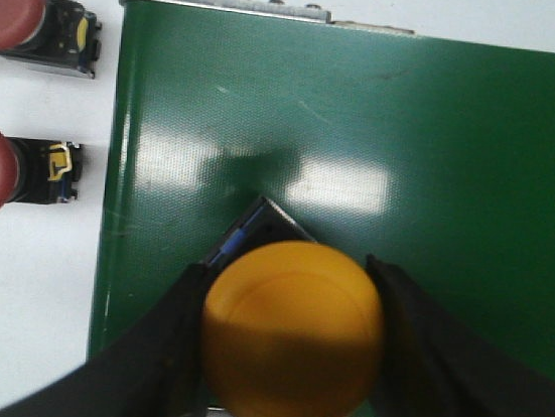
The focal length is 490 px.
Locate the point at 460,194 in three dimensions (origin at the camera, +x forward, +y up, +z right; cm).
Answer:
(19.0, 0.5, 7.1)

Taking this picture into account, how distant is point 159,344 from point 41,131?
0.20m

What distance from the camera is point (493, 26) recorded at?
25.2cm

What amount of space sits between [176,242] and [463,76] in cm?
12.6

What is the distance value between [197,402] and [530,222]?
0.485 feet

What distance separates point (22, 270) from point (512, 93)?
0.24 meters

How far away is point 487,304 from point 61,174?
18.5 cm

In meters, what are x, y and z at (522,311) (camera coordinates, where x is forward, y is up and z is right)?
(0.193, -0.040, 0.095)

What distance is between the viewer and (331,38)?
0.18m

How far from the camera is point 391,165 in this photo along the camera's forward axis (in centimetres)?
18.9

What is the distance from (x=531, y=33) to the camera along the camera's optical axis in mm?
253

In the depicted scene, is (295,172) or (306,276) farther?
(295,172)

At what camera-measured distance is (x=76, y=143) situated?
250 millimetres

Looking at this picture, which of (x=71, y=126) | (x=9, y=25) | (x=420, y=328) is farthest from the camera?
(x=71, y=126)

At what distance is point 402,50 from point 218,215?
3.70 inches

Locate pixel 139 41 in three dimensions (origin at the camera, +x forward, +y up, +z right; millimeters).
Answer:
(183, 62, -51)

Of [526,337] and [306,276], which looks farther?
[526,337]

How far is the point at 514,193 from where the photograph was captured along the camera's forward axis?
19.0cm

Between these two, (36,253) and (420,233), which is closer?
(420,233)

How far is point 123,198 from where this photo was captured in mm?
188

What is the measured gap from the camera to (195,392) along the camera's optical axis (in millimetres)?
102

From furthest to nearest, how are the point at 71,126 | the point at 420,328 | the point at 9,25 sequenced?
1. the point at 71,126
2. the point at 9,25
3. the point at 420,328

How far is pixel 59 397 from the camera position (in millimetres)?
68
